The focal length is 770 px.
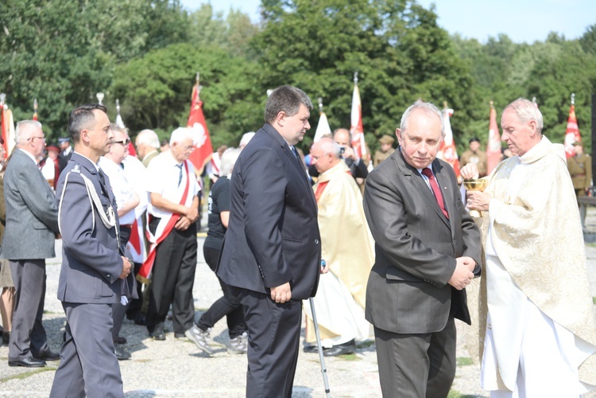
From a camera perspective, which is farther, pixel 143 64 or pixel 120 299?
pixel 143 64

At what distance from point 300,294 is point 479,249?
3.54 feet

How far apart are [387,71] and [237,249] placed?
1442 inches

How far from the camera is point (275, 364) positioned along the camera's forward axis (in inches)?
176

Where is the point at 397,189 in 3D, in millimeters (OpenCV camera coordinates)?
(546, -54, 4203)

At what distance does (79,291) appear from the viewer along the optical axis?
4.46 meters

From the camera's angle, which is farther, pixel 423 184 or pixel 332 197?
pixel 332 197

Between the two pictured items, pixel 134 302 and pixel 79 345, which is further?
pixel 134 302

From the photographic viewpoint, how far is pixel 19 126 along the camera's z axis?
6.89m

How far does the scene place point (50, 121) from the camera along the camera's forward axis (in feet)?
115

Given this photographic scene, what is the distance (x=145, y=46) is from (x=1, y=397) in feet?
171

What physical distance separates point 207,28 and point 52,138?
34.7 metres

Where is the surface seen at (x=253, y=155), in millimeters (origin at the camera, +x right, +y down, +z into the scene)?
(-254, -250, 4430)

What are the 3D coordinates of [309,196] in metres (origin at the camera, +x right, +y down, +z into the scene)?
(0.07, -0.02, 4.60)

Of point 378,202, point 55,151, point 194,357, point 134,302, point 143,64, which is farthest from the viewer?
point 143,64

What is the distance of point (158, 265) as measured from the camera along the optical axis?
316 inches

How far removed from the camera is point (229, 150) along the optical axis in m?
7.88

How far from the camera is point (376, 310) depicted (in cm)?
431

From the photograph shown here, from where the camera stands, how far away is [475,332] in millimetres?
5387

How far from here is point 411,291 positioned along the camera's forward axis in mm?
4227

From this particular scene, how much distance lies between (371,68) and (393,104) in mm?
2190

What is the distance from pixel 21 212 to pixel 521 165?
170 inches

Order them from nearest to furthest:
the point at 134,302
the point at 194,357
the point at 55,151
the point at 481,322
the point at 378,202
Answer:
the point at 378,202
the point at 481,322
the point at 194,357
the point at 134,302
the point at 55,151
